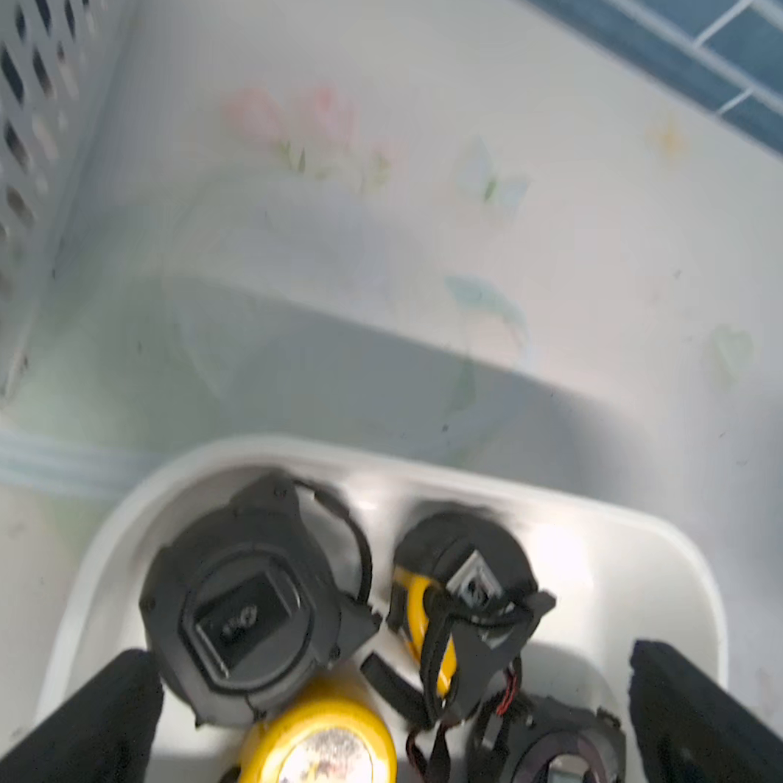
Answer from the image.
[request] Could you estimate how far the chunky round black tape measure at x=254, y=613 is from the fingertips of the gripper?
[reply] 90 millimeters
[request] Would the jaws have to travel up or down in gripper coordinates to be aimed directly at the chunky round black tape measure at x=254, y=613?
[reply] down
